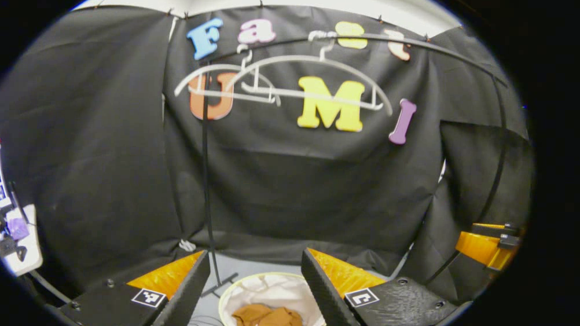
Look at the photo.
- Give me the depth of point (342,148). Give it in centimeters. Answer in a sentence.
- Along the camera's viewing axis, point (342,148) is 52.0 cm out.
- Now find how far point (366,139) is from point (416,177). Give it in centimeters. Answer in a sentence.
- Going straight from point (416,177) to point (366,139) covers 22.8 cm.
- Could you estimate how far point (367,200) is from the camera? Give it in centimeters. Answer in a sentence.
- The camera is separated from point (367,200) by 54.6 cm.
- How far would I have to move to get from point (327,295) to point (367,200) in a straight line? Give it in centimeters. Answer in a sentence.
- Between point (327,295) and point (367,200), the distance is 52.1 cm.
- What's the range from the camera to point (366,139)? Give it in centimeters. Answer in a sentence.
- The distance from the camera to point (366,139) is 50.7 cm.
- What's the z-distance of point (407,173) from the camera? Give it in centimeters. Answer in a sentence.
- Seen from the camera, point (407,173) lies at a depth of 50.7 cm.
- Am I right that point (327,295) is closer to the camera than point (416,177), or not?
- yep
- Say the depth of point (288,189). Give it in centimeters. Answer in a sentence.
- Point (288,189) is at a depth of 55.8 cm.
